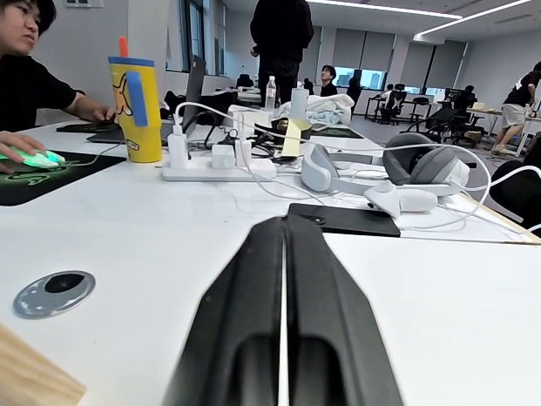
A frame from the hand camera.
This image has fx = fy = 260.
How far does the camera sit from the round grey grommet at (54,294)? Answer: approx. 22.5 cm
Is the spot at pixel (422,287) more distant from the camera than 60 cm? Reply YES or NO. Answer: NO
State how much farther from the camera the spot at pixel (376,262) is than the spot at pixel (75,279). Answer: approx. 5.7 cm
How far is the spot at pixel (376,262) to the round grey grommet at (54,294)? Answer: approx. 31.5 cm
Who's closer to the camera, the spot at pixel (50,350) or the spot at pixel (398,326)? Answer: the spot at pixel (50,350)
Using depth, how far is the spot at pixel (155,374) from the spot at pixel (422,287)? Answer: approx. 25.1 cm
